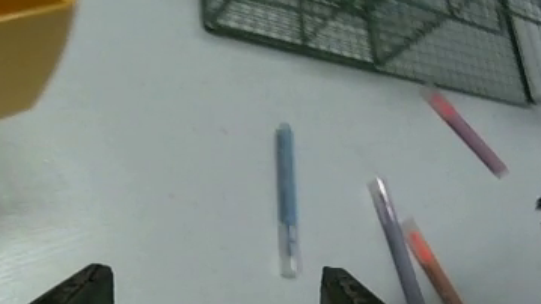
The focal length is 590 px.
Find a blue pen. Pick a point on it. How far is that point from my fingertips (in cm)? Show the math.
Where the fingertips would meet: at (214, 280), depth ≈ 14.9 cm
Blue pen: at (285, 136), depth ≈ 45.8 cm
Ahead = object depth - fingertip depth = 45.8 - 14.9 = 30.9 cm
Right of the fingertips ≈ 4.4 cm
Down from the fingertips ≈ -7.6 cm
Total distance = sqrt(ahead^2 + right^2 + down^2) = sqrt(30.9^2 + 4.4^2 + (-7.6)^2) = 32.1 cm
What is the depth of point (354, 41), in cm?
53.9
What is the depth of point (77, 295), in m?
0.119
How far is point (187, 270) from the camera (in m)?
0.391
